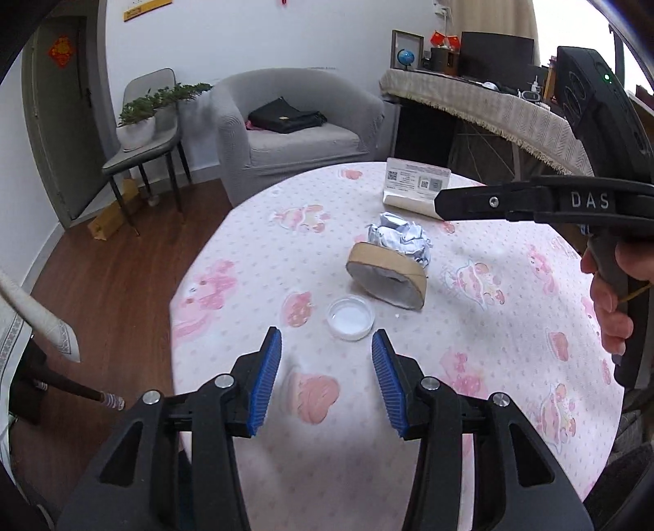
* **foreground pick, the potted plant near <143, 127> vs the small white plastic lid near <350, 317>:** the small white plastic lid
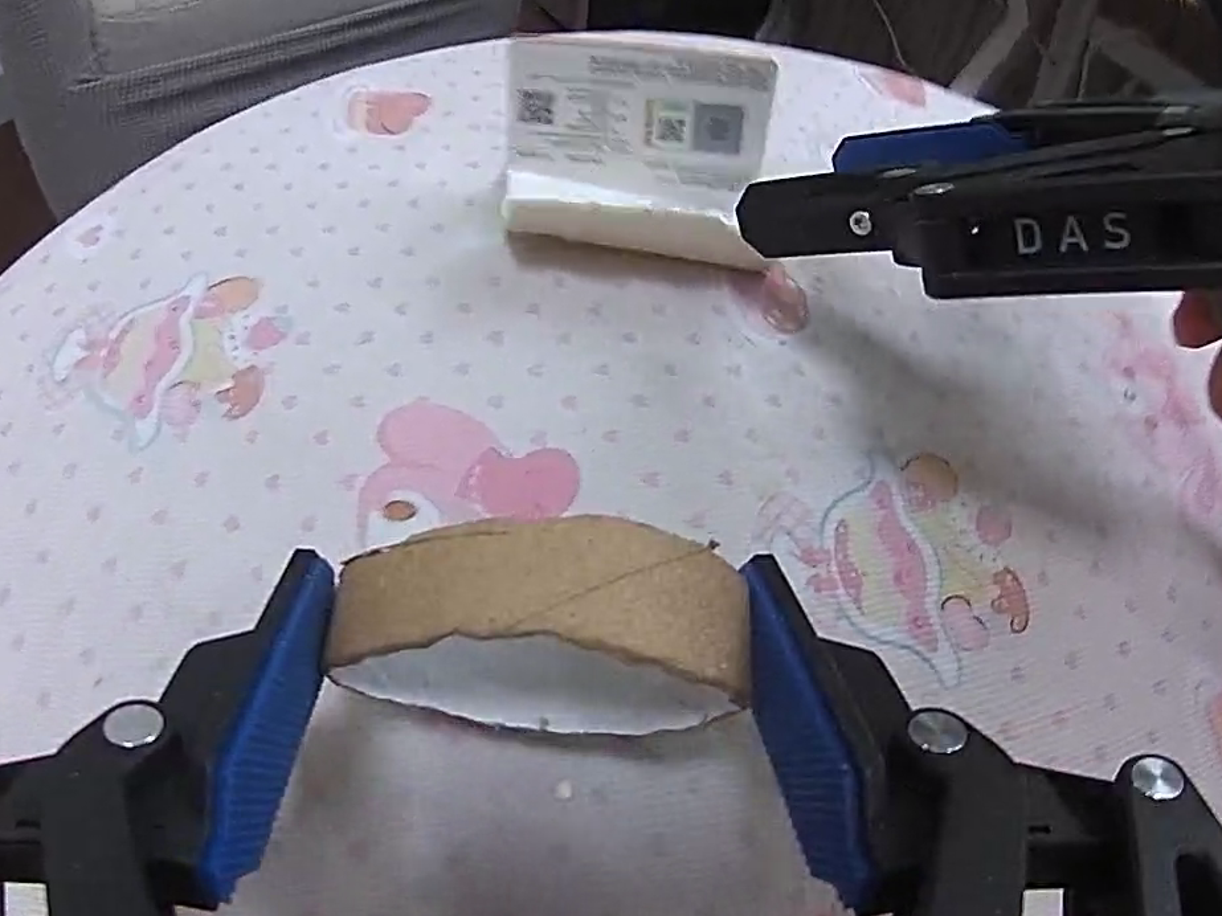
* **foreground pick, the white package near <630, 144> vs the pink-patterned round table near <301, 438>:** the pink-patterned round table
